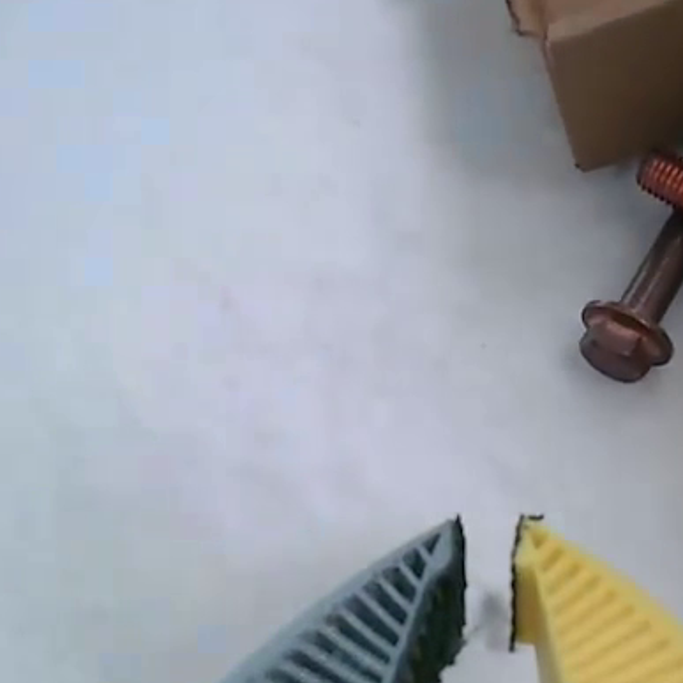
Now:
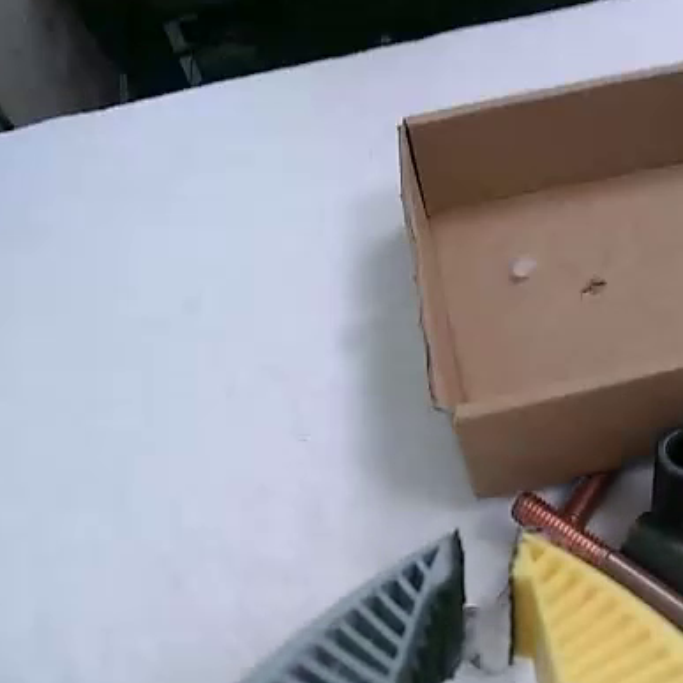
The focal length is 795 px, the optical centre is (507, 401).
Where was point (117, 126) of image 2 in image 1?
out of view
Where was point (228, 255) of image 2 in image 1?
out of view
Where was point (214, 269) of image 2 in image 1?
out of view
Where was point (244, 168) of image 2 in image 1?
out of view
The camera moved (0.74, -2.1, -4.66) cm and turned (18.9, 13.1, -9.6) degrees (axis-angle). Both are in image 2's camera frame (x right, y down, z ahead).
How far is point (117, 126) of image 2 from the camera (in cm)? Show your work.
Same point in image 1: out of view, so can't triangulate
Depth: about 41.5 cm
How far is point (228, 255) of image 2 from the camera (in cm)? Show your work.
Same point in image 1: out of view, so can't triangulate
Depth: about 35.0 cm
